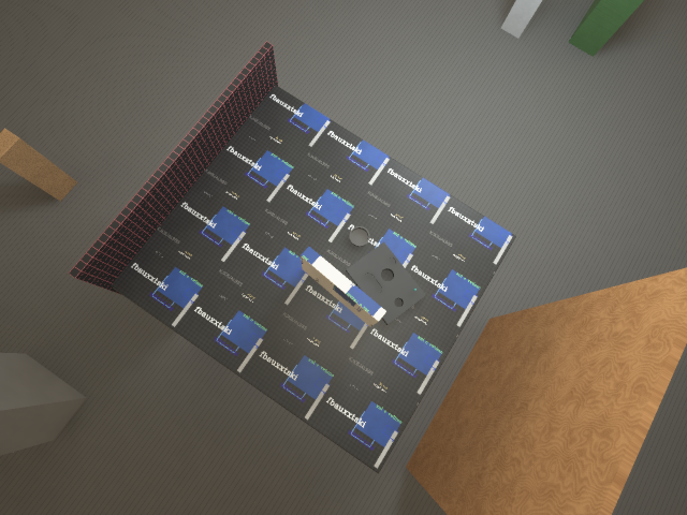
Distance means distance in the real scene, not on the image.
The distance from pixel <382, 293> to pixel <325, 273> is 20.6 centimeters.
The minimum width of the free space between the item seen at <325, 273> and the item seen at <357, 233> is 11.0 centimeters.
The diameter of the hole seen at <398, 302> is 2.4 centimeters.
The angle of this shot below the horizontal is 76 degrees.
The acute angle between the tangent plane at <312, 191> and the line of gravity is 90 degrees.
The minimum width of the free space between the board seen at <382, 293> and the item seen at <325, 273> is 0.9 centimeters.
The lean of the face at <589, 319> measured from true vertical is 0 degrees.
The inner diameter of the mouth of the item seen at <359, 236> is 4.8 centimeters.
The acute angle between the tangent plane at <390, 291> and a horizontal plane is 0 degrees.
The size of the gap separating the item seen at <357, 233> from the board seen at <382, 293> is 2.4 centimeters.
